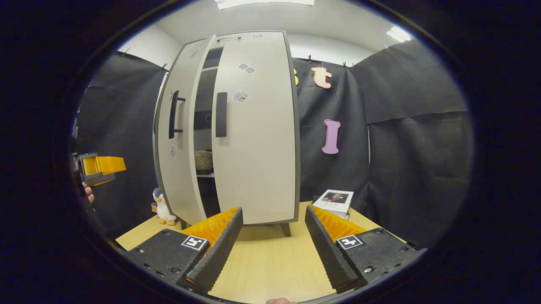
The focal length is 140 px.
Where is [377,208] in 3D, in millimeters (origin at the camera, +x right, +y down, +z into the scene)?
(871, 501, 770)

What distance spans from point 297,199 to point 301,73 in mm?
1041

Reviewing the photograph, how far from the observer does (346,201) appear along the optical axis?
541 mm

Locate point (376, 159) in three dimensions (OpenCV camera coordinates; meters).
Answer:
(0.819, 0.036, 0.816)

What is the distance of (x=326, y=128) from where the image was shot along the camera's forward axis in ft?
3.007

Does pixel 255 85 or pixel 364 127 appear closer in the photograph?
pixel 255 85

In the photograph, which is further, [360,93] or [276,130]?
[360,93]

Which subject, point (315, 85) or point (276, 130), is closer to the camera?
point (276, 130)

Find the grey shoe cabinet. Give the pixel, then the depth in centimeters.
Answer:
[253,126], 38.3 centimeters

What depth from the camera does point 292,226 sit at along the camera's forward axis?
20.42 inches

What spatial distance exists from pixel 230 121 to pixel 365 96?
107.2 cm

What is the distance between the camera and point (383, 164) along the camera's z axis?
75.4 centimetres

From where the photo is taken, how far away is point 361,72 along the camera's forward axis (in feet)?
2.410

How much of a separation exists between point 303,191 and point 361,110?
87.5 centimetres

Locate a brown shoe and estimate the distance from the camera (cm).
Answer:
(204, 160), 38.7 cm

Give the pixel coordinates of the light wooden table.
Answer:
[271, 261]

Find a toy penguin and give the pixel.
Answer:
(162, 207)

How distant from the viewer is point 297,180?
1.377ft

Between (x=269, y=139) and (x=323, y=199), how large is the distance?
456mm

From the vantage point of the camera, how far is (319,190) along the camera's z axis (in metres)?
0.966

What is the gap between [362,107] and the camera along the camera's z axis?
2.800 feet
